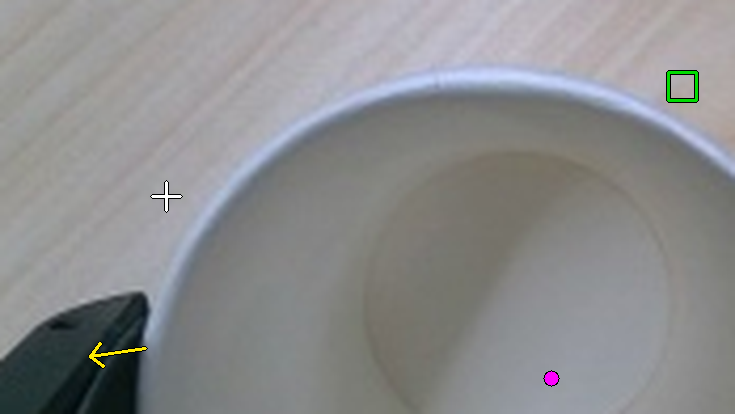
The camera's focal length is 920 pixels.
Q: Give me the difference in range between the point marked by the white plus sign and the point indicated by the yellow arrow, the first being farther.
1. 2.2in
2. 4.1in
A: 2. 4.1in
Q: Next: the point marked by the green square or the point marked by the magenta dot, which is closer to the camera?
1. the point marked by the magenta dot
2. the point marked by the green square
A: 1. the point marked by the magenta dot
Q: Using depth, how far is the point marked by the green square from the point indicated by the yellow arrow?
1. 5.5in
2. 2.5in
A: 1. 5.5in
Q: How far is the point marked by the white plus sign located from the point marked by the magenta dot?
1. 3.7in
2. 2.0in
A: 1. 3.7in
